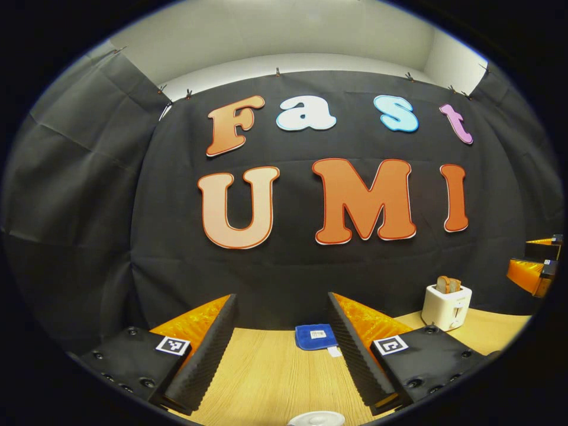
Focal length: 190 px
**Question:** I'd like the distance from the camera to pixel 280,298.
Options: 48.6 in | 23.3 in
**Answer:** 23.3 in

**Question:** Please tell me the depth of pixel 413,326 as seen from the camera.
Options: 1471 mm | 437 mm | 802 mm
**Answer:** 437 mm

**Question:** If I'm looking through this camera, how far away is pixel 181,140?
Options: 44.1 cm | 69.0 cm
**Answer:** 69.0 cm

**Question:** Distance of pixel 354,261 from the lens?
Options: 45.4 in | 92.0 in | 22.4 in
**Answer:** 22.4 in

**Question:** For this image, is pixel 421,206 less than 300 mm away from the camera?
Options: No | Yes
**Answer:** No

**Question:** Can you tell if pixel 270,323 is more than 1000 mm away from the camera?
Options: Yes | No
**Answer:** No

